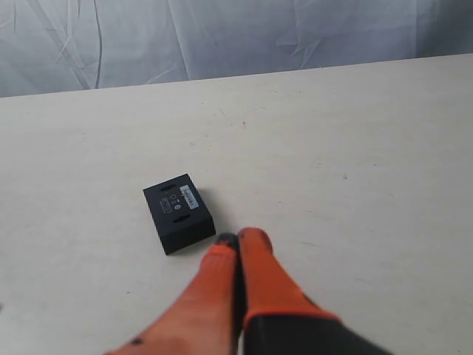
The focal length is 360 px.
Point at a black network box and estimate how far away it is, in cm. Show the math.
Position in the image: (177, 211)
Endpoints: (154, 222), (204, 203)
Size in pixels = sqrt((204 - 154)^2 + (222 - 203)^2) = 53 px
Physical size: about 5.3 cm
Depth = focal length * physical size / size in pixels = 360 * 5.3 / 53 = 36.0 cm
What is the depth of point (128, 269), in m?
0.347
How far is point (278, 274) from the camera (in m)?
0.090
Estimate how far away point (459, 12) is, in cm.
67.6
